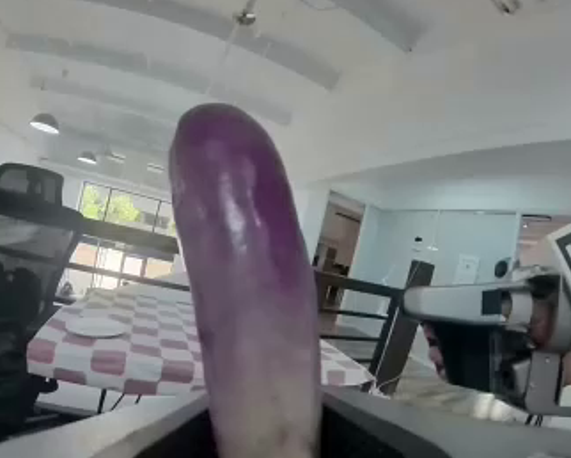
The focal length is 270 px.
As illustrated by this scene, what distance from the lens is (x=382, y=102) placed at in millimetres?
2980

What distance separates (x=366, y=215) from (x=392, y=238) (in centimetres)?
62.4

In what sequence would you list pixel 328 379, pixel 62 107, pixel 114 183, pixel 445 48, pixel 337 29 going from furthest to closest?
1. pixel 114 183
2. pixel 62 107
3. pixel 337 29
4. pixel 445 48
5. pixel 328 379

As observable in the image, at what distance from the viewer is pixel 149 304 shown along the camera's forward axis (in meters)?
0.982

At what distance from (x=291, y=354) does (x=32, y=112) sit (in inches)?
276.87

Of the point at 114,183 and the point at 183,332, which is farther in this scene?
the point at 114,183

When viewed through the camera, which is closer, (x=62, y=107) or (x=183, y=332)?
(x=183, y=332)

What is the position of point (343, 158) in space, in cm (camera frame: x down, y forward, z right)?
(-91.8, 350.0, 75.5)

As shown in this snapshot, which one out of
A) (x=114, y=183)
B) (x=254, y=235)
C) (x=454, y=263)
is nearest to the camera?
(x=254, y=235)

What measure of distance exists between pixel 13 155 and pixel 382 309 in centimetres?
749.0

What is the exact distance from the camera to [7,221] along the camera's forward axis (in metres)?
0.735

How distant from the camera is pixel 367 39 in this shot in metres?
2.811

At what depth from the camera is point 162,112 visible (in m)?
5.002

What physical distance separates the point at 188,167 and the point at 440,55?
319.6 centimetres

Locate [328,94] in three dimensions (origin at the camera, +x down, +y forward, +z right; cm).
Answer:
(-204.6, 396.5, 68.4)

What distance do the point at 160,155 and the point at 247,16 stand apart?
494.6 cm

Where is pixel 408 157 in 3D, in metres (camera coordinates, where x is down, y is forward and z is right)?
(-0.724, 2.585, 1.223)

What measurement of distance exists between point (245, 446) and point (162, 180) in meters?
6.973

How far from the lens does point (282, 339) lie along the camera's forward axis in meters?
0.074

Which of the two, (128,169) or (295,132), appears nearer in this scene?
(295,132)

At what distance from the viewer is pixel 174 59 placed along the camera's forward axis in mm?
3746

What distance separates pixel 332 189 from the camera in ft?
14.509

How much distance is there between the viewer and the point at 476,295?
0.181 metres
